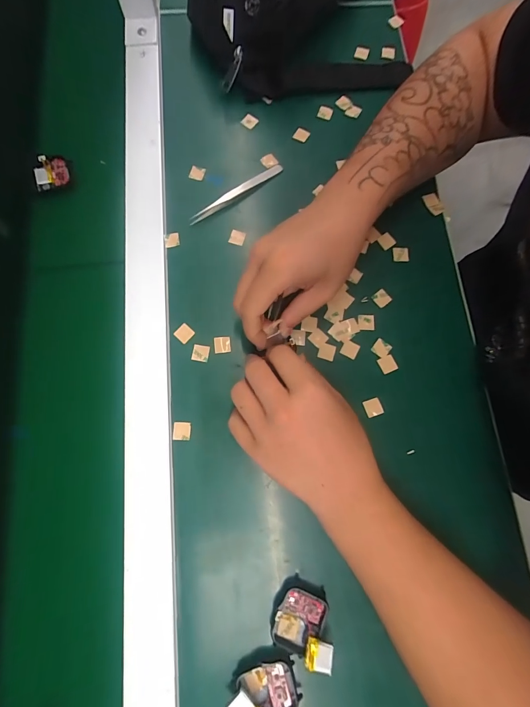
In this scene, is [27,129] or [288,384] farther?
[27,129]

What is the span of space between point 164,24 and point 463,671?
70.7 cm

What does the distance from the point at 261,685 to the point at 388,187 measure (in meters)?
0.407

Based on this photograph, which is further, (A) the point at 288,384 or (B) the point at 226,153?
(B) the point at 226,153

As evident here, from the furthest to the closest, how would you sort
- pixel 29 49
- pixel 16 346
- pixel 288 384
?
pixel 29 49 → pixel 16 346 → pixel 288 384

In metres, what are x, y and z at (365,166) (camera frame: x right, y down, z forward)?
(0.084, -0.158, 0.285)

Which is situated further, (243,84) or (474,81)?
(243,84)

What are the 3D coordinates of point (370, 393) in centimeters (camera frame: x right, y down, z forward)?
(9.9, 3.7, 32.0)

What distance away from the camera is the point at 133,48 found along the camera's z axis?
0.413 m

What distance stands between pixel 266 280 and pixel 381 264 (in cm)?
15.7

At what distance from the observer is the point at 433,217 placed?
0.365 metres

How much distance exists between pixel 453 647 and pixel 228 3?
590 millimetres

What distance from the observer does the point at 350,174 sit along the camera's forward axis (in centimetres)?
28.8

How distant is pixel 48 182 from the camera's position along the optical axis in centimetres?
36.6

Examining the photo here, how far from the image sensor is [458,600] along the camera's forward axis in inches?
8.88

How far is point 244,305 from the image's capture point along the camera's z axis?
275 mm

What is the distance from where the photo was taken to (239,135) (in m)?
0.392

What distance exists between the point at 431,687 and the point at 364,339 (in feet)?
0.848

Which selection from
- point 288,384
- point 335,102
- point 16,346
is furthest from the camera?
point 16,346

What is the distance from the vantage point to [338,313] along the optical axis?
1.104 ft

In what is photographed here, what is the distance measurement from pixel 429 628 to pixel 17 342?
1.084m

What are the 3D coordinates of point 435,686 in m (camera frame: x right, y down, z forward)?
(0.111, 0.218, 0.222)

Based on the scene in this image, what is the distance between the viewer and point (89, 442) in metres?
0.658
